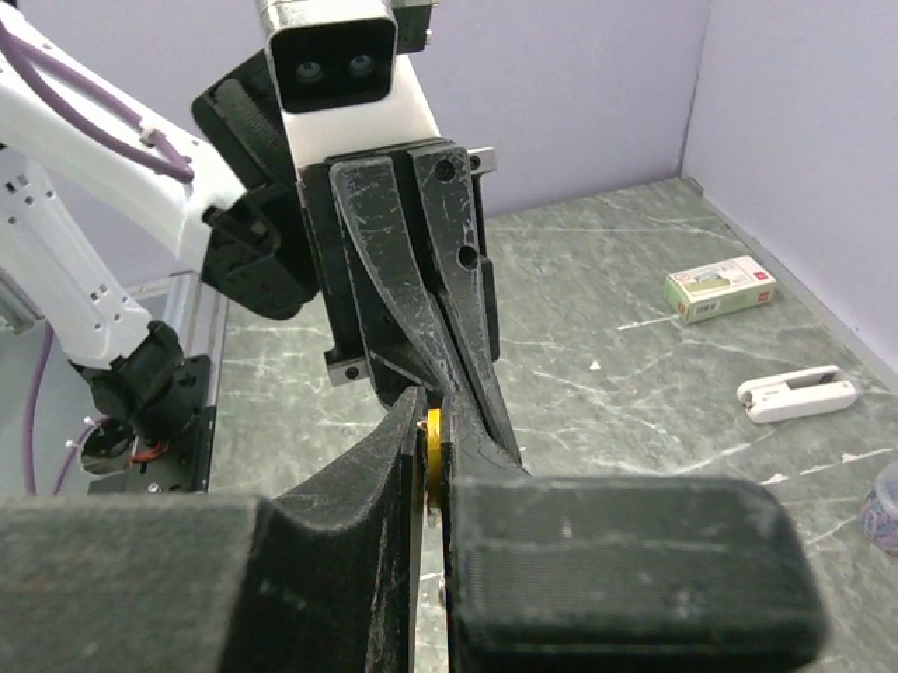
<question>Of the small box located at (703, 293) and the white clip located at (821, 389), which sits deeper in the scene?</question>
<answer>small box</answer>
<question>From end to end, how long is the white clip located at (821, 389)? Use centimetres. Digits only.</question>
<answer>10.6</answer>
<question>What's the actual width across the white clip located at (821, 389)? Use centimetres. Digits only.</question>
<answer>4.5</answer>
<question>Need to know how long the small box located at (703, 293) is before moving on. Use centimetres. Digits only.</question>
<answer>11.9</answer>
